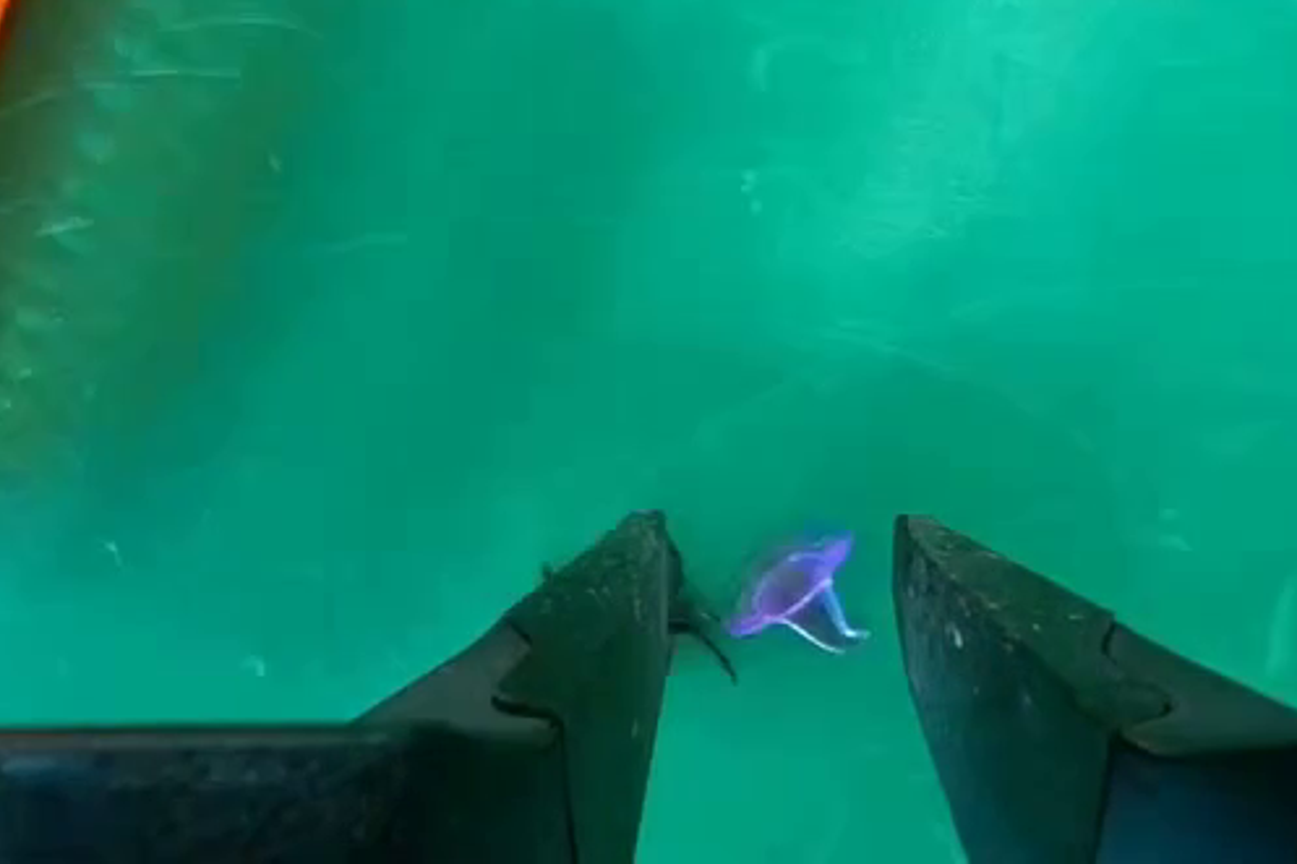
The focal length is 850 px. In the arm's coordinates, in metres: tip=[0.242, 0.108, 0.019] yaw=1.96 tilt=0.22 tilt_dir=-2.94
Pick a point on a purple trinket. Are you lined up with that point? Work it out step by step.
Purple trinket: pixel (794, 588)
Spot straight below the gripper: (764, 500)
Offset right in the image ~ 0.006 m
Offset up in the image ~ -0.015 m
Image right, in the arm's axes = (cos(yaw), sin(yaw)) = (cos(1.96), sin(1.96)) = (-0.379, 0.925)
Image up, in the arm's axes = (-sin(yaw), cos(yaw)) = (-0.925, -0.379)
Move = offset right * image right + offset up * image up = 0.006 * (-0.379, 0.925) + (-0.015) * (-0.925, -0.379) = (0.012, 0.011) m
New position = tip + move = (0.242, 0.108) + (0.012, 0.011) = (0.254, 0.119) m
Length of the move = sqrt(0.012**2 + 0.011**2) = 0.016 m
Lined up (within 0.02 m)? 0.016 < 0.02, so yes
